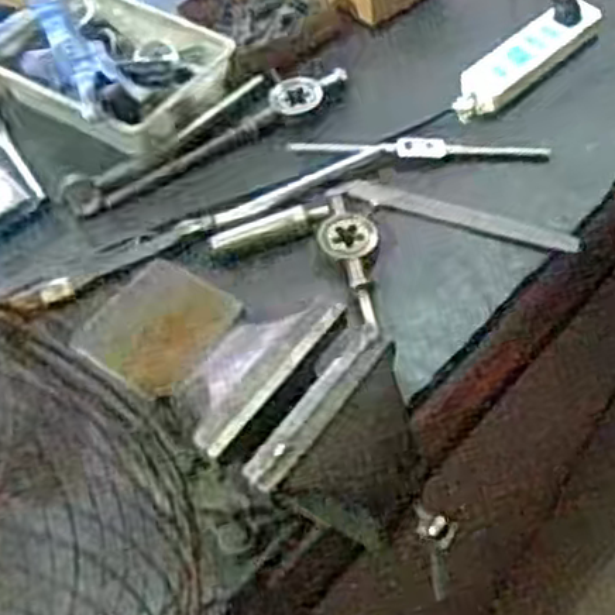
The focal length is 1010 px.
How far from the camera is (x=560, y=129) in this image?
3.669 feet

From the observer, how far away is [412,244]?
1043 mm

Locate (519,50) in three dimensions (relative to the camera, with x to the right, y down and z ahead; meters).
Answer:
(0.248, -0.302, 1.153)

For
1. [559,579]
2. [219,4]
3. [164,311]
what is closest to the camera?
[164,311]

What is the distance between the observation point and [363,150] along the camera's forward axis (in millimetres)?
1108

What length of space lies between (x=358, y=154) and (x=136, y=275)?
0.315m

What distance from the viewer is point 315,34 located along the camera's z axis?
1238 millimetres

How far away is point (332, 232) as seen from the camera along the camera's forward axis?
1.033 meters

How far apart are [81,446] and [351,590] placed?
2.236 feet

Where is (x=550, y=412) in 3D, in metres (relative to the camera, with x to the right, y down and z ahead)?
(0.346, 0.150, 1.414)

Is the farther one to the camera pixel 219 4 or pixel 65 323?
pixel 219 4

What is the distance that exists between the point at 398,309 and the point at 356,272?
0.186ft

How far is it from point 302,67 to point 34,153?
0.320m

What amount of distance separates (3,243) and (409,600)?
703mm

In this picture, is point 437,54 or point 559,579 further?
point 559,579

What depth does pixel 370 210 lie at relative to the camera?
105.7 centimetres

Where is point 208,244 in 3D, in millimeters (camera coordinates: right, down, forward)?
(-99, -65, 1058)

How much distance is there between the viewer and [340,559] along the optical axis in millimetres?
1373

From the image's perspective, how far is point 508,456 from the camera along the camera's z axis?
1.405m

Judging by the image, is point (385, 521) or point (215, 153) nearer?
point (215, 153)

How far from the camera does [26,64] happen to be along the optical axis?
1.167 metres

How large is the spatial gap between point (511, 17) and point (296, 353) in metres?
0.651

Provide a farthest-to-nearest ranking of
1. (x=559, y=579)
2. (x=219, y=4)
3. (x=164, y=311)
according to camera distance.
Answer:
(x=559, y=579), (x=219, y=4), (x=164, y=311)
